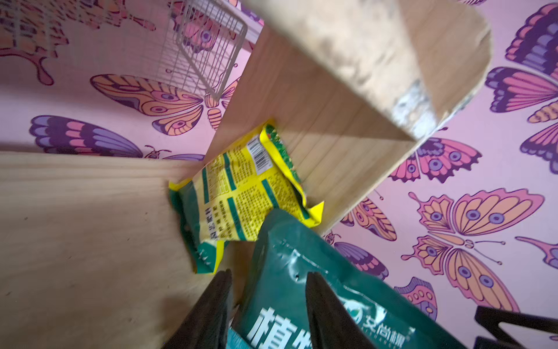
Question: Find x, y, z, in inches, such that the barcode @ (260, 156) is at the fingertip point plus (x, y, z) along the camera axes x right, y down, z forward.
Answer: [-0.4, -2.5, 3.8]

